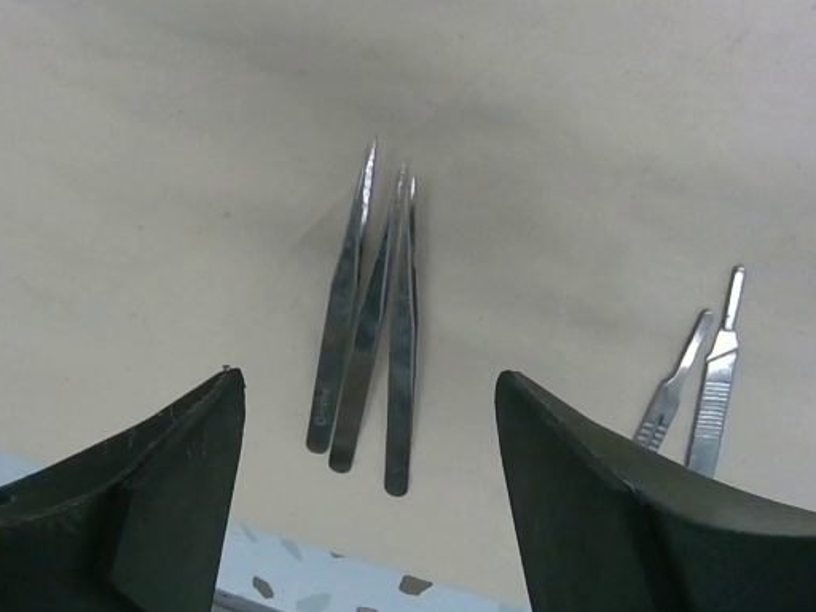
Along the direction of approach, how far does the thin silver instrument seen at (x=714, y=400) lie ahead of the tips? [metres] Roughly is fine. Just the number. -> 0.04
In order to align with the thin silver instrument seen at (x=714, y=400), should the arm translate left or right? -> right
